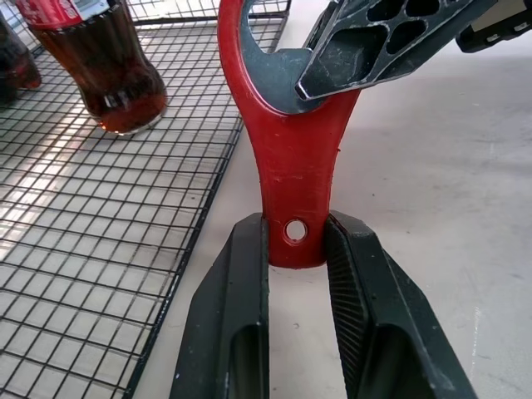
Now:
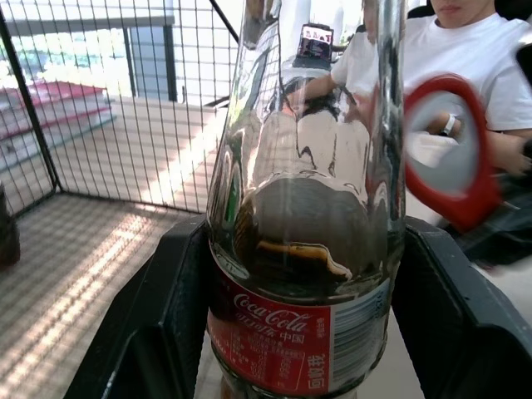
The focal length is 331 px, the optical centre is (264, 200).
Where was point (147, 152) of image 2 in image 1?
out of view
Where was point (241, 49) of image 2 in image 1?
out of view
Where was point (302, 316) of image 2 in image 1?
out of view
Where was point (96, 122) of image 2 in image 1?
out of view
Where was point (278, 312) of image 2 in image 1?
out of view
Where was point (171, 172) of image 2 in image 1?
out of view
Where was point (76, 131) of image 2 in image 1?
out of view
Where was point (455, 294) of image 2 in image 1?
on the gripper
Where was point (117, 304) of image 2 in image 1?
on the gripper
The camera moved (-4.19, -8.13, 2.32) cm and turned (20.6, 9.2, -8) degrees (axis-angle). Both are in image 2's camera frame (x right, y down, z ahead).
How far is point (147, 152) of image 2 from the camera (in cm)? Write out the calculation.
Same point in image 1: out of view, so can't triangulate
Estimated depth ~ 44.7 cm
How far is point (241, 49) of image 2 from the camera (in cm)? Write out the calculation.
Same point in image 1: out of view, so can't triangulate
Estimated depth ~ 7.5 cm
